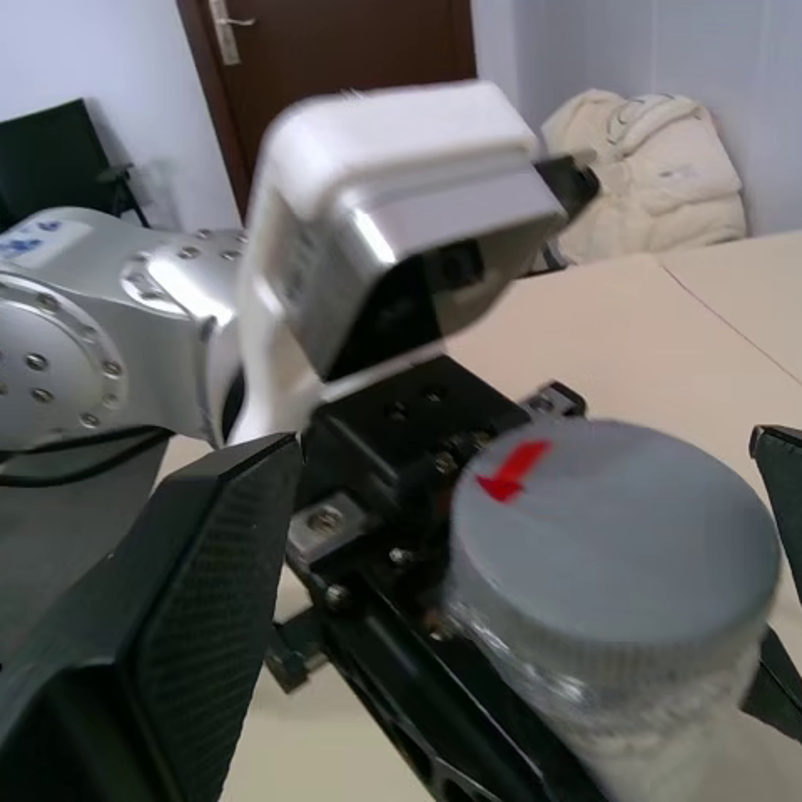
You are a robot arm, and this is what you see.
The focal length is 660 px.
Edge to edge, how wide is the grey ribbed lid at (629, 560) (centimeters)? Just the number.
4.7
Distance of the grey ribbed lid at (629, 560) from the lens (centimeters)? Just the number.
9.0
